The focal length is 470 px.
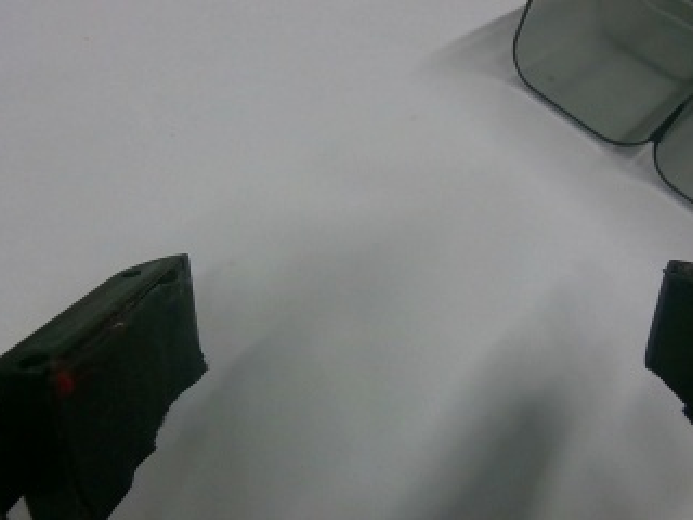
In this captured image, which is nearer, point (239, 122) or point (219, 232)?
point (219, 232)

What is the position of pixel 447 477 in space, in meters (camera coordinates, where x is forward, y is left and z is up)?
(0.102, -0.022, -0.048)

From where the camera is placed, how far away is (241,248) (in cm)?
12.8

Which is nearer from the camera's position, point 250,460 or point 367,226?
point 250,460

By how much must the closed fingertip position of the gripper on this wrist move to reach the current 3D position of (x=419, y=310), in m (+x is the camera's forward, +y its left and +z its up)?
(0.009, -0.001, -0.006)

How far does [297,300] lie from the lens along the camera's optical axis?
0.398 feet

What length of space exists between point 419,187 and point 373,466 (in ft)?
0.264

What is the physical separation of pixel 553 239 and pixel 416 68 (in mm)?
82

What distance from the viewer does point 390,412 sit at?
4.25 inches

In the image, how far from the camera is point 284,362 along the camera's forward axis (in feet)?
0.369

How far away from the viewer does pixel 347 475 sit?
3.97 inches

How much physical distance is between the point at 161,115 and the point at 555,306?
131 mm

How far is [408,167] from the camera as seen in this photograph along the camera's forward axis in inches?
5.77

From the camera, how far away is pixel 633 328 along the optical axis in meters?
0.123

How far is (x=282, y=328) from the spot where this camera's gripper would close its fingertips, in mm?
35

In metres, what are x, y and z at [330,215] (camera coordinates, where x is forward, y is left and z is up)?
(0.135, 0.004, 0.013)

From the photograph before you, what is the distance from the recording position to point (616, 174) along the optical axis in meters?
0.152

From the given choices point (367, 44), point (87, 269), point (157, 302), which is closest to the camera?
point (157, 302)

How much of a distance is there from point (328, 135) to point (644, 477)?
127 mm

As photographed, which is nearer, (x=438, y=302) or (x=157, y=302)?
(x=157, y=302)

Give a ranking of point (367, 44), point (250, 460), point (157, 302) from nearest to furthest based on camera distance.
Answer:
point (157, 302), point (250, 460), point (367, 44)

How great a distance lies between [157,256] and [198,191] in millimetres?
23

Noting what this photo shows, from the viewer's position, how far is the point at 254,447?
0.338ft

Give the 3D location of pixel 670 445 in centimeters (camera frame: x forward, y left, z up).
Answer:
(10.7, -7.8, -4.5)

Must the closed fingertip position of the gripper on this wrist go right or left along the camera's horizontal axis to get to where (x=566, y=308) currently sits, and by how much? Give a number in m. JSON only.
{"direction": "right", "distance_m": 0.043}

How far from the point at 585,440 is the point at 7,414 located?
0.363 ft

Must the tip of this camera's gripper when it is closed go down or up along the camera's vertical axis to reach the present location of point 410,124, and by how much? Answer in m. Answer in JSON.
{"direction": "up", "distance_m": 0.053}
